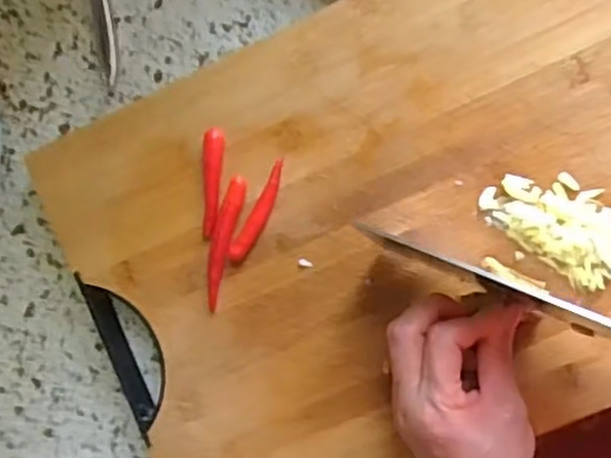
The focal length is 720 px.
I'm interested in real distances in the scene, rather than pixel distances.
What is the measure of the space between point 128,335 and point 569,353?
291 mm

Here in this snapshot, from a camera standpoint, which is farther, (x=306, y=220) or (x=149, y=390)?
(x=149, y=390)

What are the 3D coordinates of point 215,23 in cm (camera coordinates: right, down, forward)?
(-5.9, -13.7, 48.6)

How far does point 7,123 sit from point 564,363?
1.325 feet

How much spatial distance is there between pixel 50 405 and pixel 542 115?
38.8cm

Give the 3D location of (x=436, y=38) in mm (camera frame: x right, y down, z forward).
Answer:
(79, -114, 425)

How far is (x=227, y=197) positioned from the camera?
1.484 feet

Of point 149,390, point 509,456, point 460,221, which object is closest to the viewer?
point 509,456

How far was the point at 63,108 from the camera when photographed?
512mm

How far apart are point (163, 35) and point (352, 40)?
136mm

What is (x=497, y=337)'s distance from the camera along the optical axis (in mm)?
396

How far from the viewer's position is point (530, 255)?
417 millimetres

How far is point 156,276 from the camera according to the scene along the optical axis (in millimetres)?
475

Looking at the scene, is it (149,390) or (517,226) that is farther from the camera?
(149,390)

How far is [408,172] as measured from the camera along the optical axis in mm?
437

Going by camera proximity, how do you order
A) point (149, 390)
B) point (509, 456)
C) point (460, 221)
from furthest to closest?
point (149, 390), point (460, 221), point (509, 456)

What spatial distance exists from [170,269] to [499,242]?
21.0cm

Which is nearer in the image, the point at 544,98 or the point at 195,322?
the point at 544,98

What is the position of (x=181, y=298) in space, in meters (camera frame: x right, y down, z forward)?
(-0.079, 0.045, 0.471)

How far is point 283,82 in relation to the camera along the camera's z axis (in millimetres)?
453

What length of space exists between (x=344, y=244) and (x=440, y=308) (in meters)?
0.079

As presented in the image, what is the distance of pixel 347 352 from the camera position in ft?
1.473

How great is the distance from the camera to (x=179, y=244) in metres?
0.475
